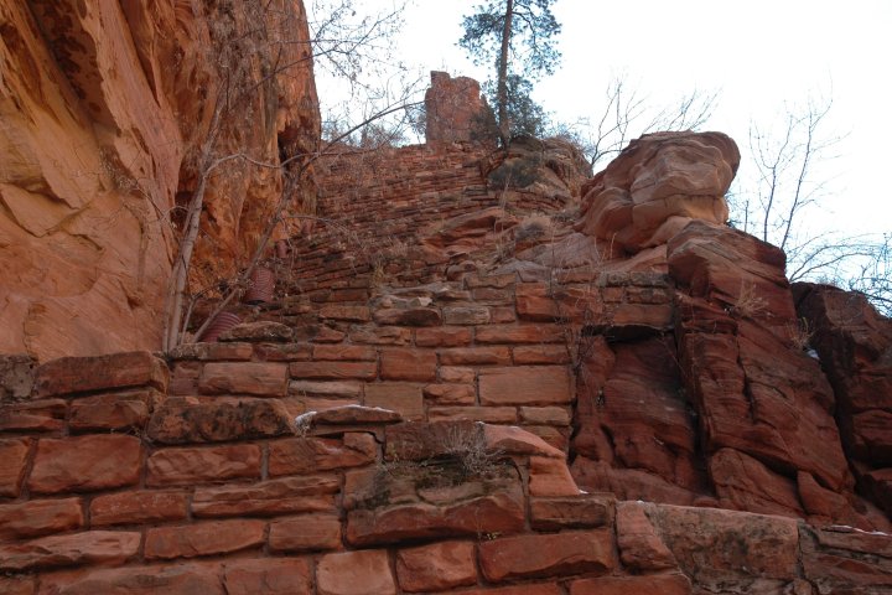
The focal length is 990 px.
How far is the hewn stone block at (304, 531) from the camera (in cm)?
445.9
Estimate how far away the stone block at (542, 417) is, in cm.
693.6
